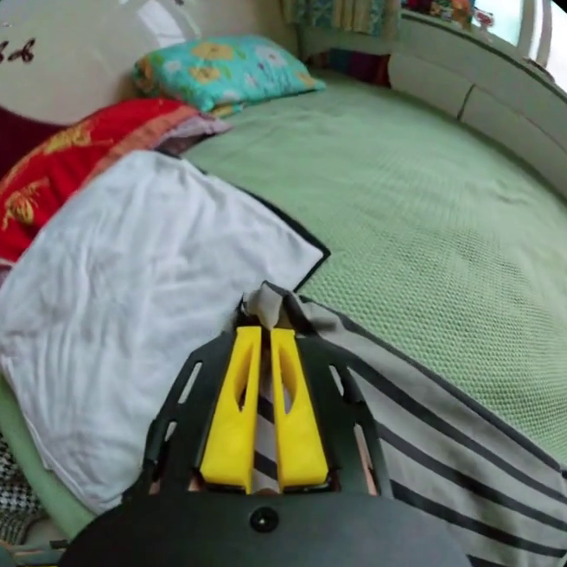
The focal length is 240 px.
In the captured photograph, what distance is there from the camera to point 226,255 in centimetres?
27.8

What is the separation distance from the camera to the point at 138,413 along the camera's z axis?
0.193 metres

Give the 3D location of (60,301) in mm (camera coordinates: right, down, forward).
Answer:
(-266, 6, 217)

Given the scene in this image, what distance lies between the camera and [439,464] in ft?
0.572

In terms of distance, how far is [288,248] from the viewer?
0.301 metres

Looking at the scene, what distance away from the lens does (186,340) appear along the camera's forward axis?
9.24 inches

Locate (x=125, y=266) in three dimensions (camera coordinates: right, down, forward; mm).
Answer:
(-179, -26, 245)

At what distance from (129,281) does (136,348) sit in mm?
77

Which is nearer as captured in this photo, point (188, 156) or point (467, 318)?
point (467, 318)

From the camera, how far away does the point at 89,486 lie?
151 mm

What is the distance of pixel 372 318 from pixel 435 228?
0.236 meters

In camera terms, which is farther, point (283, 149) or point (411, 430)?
point (283, 149)

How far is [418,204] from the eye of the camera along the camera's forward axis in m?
0.418

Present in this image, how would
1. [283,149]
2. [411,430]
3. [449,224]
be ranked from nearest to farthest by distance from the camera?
[411,430] → [449,224] → [283,149]

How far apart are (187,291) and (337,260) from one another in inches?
7.83

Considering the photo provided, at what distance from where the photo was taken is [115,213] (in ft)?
0.875

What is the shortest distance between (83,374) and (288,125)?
2.396 ft

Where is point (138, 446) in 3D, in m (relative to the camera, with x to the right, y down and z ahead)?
(-0.148, 0.157, 0.179)

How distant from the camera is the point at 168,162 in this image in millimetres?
330

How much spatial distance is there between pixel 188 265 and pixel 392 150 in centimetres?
58.1

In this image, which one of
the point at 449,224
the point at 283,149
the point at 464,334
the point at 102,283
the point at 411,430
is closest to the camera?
the point at 411,430

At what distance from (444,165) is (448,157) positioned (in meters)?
0.085

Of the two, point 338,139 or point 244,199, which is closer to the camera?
point 244,199
